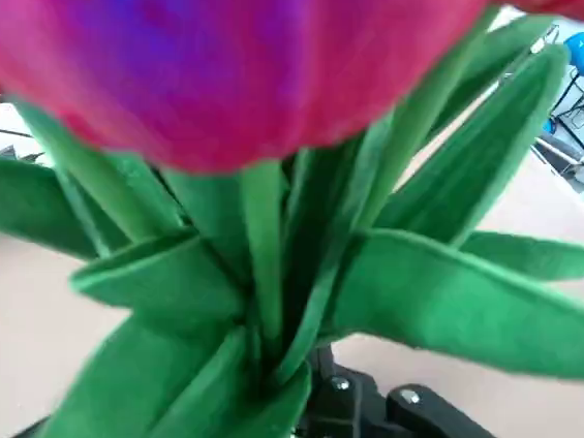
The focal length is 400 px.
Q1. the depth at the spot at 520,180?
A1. 22.8 in

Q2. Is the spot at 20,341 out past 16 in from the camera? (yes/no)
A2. yes

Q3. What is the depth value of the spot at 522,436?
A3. 17.5 in

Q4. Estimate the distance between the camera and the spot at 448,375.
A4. 18.7 in

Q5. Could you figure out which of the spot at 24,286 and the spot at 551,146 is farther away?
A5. the spot at 551,146

